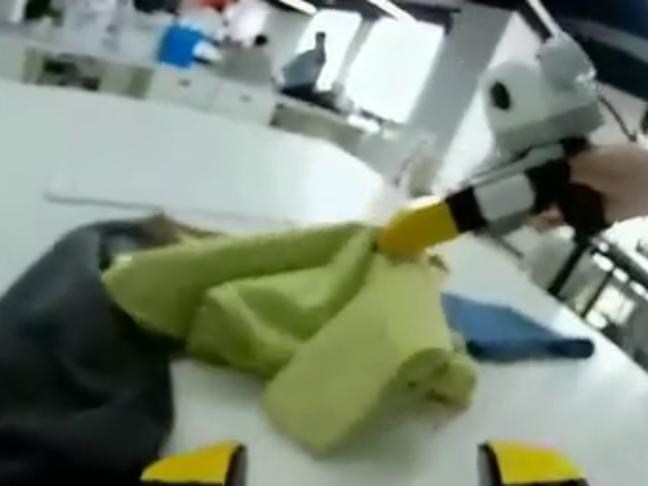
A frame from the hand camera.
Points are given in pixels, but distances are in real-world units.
Question: How far would I have to move to get from the point at 462,418 to the point at 415,69 in a straight line? Round it.
Answer: 208 inches

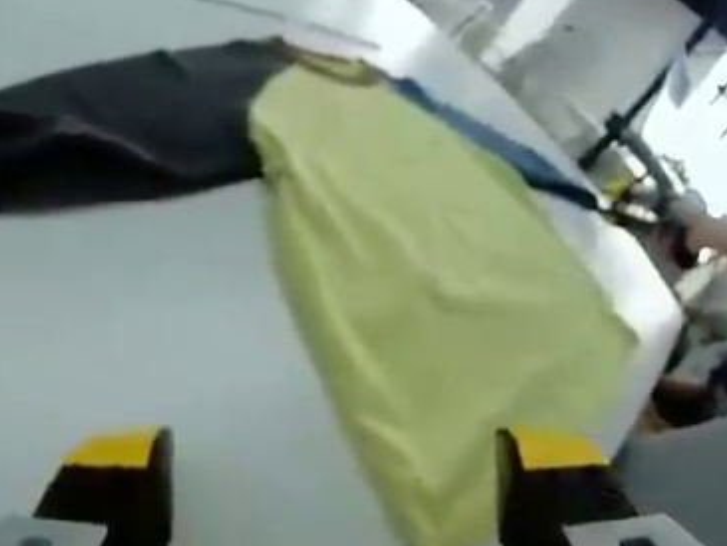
Question: How far would I have to move to get from the yellow garment seen at 445,293 to the dark garment seen at 6,156 in a straight line? Round it.
Answer: 10 inches

